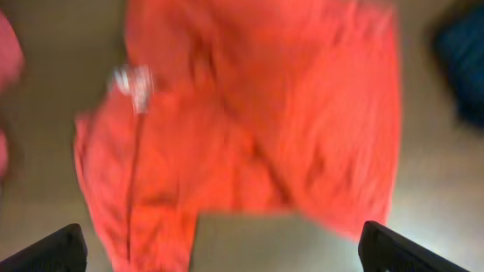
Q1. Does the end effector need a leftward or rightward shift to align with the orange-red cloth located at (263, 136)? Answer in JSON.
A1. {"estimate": "right"}

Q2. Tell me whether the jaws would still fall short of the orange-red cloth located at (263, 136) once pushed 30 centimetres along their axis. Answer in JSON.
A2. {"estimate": true}

